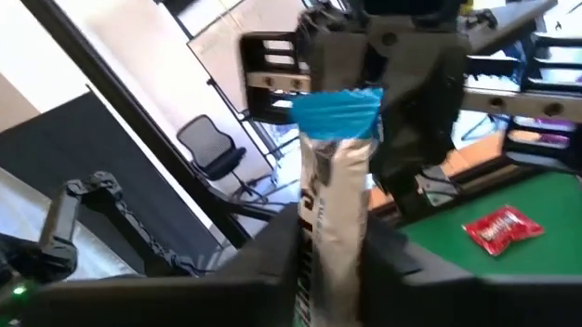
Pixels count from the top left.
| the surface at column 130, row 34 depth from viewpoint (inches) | 122 |
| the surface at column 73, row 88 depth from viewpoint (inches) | 95 |
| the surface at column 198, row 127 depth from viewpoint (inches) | 129 |
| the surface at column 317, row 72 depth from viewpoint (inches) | 6 |
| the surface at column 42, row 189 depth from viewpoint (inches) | 88 |
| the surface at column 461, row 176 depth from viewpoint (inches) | 23 |
